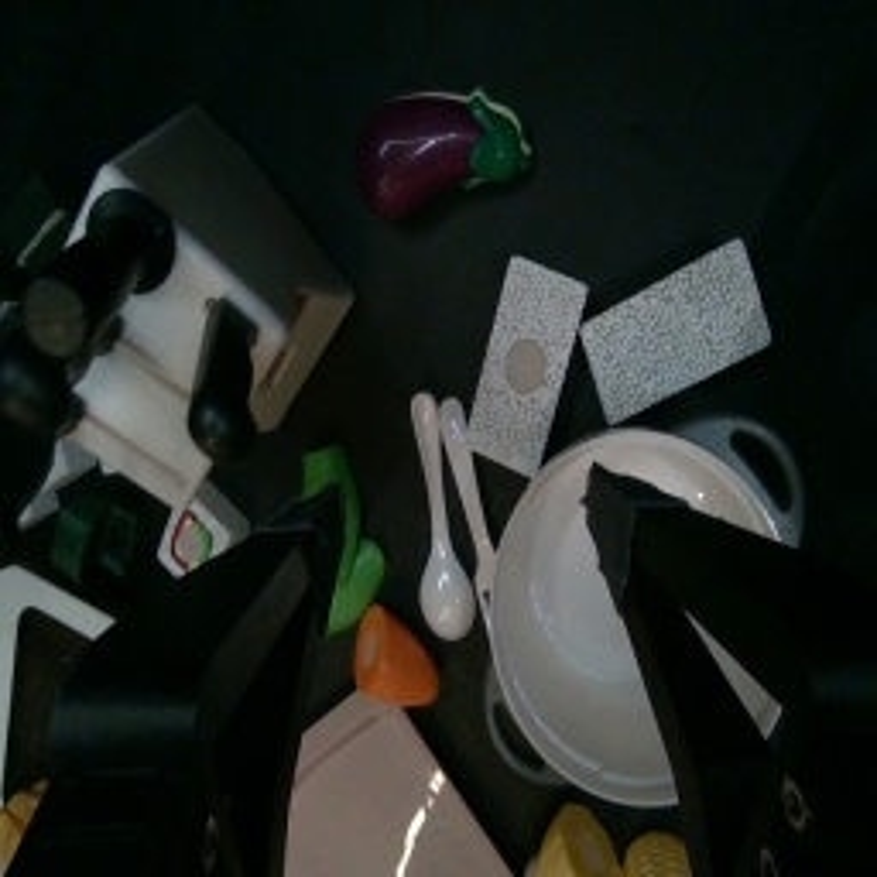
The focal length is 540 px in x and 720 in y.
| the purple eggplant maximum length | 2.8 inches |
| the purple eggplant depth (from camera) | 9.4 inches |
